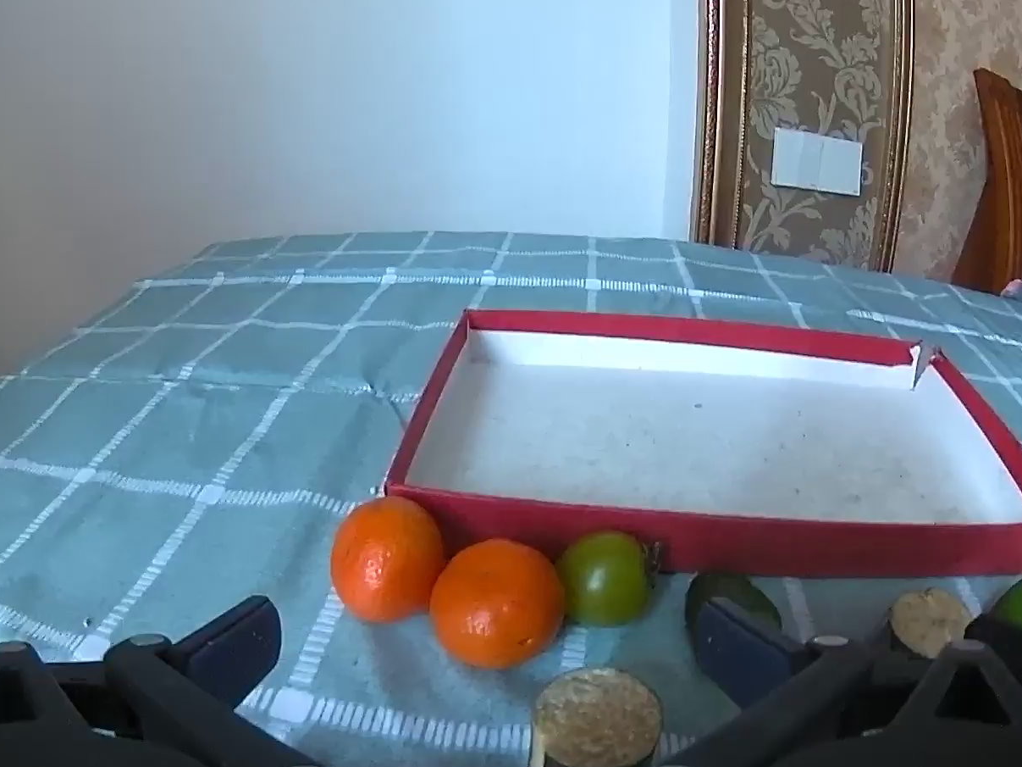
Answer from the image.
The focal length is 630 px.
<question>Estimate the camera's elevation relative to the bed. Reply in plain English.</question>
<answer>The camera is at 17.4 centimetres.</answer>
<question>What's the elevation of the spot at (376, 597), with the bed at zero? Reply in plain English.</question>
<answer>Its height is 2.0 centimetres.</answer>
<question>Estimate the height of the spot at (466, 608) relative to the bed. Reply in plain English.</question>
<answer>It's 2.8 centimetres up.</answer>
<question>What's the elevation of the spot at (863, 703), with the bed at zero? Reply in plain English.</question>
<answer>It's 9.5 centimetres up.</answer>
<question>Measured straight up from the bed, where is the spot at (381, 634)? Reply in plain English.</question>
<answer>Its height is 0.0 centimetres.</answer>
